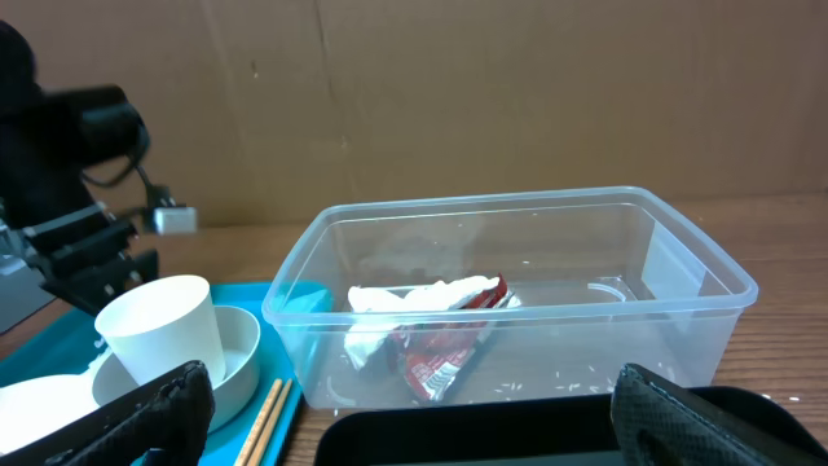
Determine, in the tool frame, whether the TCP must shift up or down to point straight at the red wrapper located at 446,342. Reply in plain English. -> To aim directly at the red wrapper located at 446,342, the end effector must shift, in its own frame, down.
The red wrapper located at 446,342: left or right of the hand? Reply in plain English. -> To grasp the red wrapper located at 446,342, the jaws have to slide right.
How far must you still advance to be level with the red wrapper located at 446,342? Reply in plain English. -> Depth-wise, along the approach, the red wrapper located at 446,342 lies in front of the fingers by 15.1 cm.
